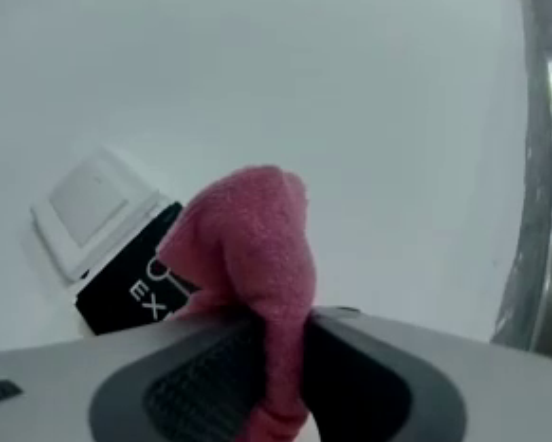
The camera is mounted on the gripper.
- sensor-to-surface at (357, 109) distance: 20.9 cm
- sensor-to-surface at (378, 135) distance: 19.4 cm
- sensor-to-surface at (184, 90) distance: 25.3 cm
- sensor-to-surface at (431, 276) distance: 14.7 cm
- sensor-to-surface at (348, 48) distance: 25.0 cm
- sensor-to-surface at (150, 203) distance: 19.3 cm
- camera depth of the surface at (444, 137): 18.4 cm
